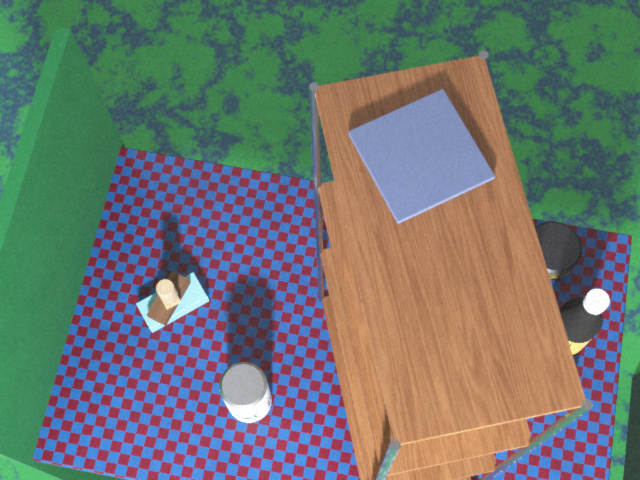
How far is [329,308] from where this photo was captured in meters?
1.52

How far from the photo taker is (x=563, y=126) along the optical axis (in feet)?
8.67

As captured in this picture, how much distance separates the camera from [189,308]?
59.71 inches

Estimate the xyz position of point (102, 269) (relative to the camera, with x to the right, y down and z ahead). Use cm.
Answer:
(-34.1, 4.6, 155.7)

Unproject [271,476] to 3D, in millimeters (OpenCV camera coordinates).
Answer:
(-71, 344, 1448)

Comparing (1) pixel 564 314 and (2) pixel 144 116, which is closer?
(1) pixel 564 314

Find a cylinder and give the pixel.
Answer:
[166, 291]

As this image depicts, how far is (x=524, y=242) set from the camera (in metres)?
0.84

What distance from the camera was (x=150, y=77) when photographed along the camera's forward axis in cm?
270.5

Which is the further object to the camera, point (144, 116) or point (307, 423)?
point (144, 116)

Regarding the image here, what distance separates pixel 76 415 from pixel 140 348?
0.444 ft

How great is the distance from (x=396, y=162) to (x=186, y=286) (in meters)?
0.72

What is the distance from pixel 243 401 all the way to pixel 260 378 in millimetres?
39

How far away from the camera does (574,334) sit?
1.37 metres

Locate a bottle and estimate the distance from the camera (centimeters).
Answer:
(583, 318), 133.1 centimeters

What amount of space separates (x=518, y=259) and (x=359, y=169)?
156 millimetres

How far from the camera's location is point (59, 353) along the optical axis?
149.9 centimetres

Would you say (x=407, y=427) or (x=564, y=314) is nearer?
(x=407, y=427)

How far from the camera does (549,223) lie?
1.54 meters
